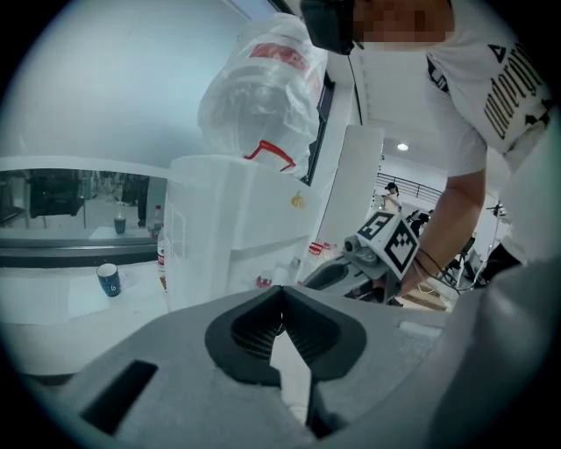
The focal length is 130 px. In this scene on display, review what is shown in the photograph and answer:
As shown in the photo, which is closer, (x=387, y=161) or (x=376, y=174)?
(x=376, y=174)

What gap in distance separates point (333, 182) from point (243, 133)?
1.323 m

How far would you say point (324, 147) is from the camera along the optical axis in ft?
4.493

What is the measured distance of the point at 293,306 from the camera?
0.088m

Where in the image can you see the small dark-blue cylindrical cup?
(109, 281)

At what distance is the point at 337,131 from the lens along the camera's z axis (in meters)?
1.275

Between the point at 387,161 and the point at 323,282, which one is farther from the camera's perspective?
the point at 387,161

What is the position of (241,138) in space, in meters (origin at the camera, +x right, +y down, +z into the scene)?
(-0.069, -0.148, 0.207)

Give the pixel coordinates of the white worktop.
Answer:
[53, 302]

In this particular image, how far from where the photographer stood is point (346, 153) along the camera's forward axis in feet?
4.079

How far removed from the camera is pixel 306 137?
0.908 feet

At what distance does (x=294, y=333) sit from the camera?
8.0 cm

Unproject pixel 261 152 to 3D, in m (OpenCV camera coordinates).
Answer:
(-0.034, -0.126, 0.219)

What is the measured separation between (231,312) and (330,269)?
0.184 m

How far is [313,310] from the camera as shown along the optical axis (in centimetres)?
6.5

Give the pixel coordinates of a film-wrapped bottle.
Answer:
(261,87)

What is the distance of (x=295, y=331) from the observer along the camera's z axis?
0.262 ft

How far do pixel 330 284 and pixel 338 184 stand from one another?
1352 mm

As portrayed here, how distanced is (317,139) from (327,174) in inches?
17.78

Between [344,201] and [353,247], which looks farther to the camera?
[344,201]
